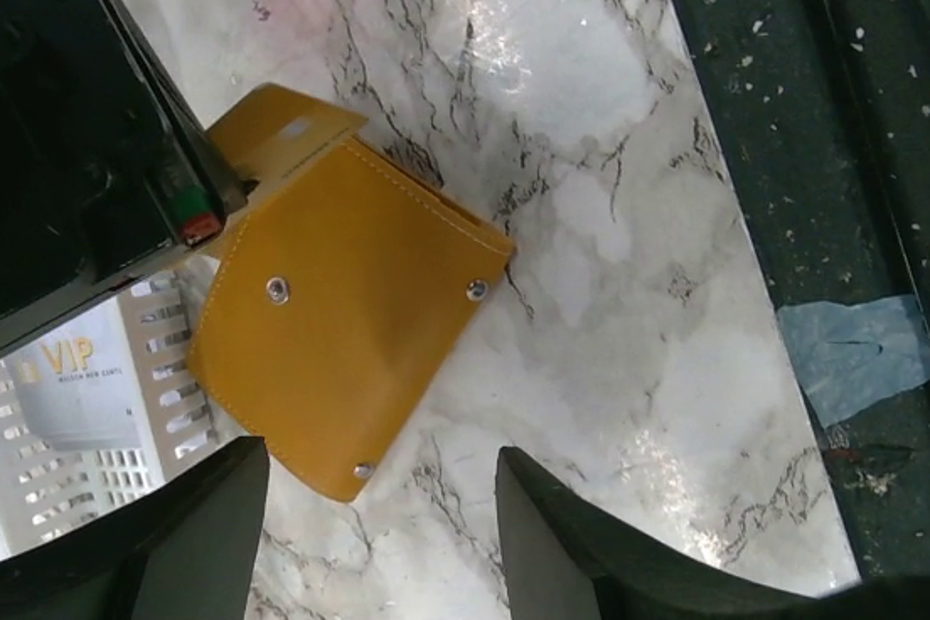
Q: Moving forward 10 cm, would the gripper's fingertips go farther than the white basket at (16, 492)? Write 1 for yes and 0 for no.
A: 1
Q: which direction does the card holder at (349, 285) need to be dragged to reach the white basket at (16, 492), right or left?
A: Left.
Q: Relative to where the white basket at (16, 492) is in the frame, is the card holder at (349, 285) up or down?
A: Up.
